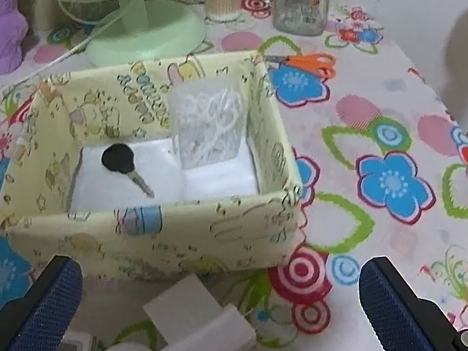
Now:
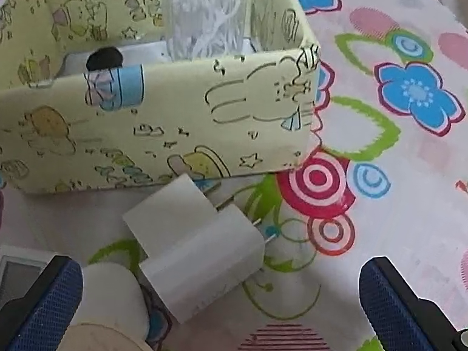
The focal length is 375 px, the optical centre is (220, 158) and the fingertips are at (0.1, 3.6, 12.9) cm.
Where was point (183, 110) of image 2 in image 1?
[192, 236]
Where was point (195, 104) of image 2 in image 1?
[201, 232]
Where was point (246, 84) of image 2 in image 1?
[241, 219]
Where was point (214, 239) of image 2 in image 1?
[217, 330]
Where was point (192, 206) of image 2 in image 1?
[199, 302]
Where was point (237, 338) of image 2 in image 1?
out of view
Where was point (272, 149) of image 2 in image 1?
[263, 254]
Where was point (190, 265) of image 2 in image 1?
[200, 350]
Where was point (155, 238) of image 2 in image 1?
[171, 328]
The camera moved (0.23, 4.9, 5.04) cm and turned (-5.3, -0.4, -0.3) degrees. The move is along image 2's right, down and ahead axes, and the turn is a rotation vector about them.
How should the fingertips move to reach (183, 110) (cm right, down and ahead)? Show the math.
Match in image 1: (192, 236)
Lens distortion: small
Corrected for the turn = (192, 236) rotated by (5.3, 0.4, 0.3) degrees = (195, 200)
Disparity in y = 200 - 110 = 90 px
Pixels from centre = 200 - 158 = 42 px
Depth = (focal length * move down - pixels from centre * move ahead) / disparity = (375 * 4.9 - 42 * 5.04) / 90 = (1837.5 - 211.68) / 90 = 1625.82 / 90 = 18.1 cm
Right of the camera = (x - centre x) * depth / focal length = (183 - 220) * 18.1 / 375 = -1.8 cm
Down from the camera = (y - centre y) * depth / focal length = (110 - 158) * 18.1 / 375 = -2.3 cm
From the fingertips = (right, down, depth) - fingertips = (-1.8, -2.3, 18.1) - (0.1, 3.6, 12.9) = (-1.9, -5.9, 5.2) cm
If I closed now, would that point be between the fingertips? no
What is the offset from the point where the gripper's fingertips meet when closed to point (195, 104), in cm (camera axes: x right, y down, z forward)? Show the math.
Match in image 1: (201, 232)
Lens distortion: small
Corrected for the turn = (201, 232) rotated by (5.3, 0.4, 0.3) degrees = (204, 196)
Disparity in y = 196 - 104 = 92 px
Pixels from centre = 196 - 158 = 38 px
Depth = (focal length * move down - pixels from centre * move ahead) / disparity = (375 * 4.9 - 38 * 5.04) / 92 = (1837.5 - 191.52) / 92 = 1645.98 / 92 = 17.9 cm
Right of the camera = (x - centre x) * depth / focal length = (195 - 220) * 17.9 / 375 = -1.2 cm
Down from the camera = (y - centre y) * depth / focal length = (104 - 158) * 17.9 / 375 = -2.6 cm
From the fingertips = (right, down, depth) - fingertips = (-1.2, -2.6, 17.9) - (0.1, 3.6, 12.9) = (-1.3, -6.2, 5.0) cm
If I closed now, would that point be between the fingertips? no
